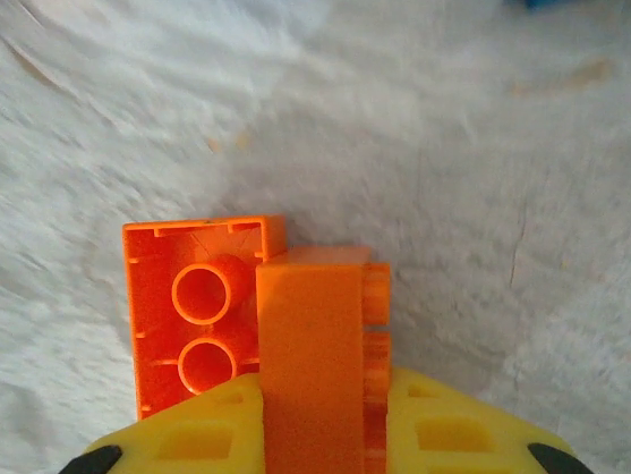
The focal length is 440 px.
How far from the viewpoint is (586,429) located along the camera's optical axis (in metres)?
0.106

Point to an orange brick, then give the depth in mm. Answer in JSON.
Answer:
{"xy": [316, 341], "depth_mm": 77}

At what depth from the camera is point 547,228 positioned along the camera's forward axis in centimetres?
10.3

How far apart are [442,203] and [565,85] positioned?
38mm

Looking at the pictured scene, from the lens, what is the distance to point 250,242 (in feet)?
0.364

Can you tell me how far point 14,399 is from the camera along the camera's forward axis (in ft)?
0.440

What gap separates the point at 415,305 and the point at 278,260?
42mm

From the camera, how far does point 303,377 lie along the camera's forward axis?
0.256 feet

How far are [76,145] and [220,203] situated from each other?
45 mm

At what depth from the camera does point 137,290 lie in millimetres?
102

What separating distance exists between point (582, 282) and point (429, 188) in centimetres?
4.2

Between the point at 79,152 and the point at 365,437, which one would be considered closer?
the point at 365,437

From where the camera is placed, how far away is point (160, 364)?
0.103m

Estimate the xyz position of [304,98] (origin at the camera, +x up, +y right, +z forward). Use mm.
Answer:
(35, -3, 110)

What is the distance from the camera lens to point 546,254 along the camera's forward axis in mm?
103

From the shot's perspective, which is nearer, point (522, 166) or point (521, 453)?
point (521, 453)

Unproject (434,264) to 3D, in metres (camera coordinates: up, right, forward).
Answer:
(-0.007, 0.029, 0.108)

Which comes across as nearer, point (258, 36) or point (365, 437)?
point (365, 437)
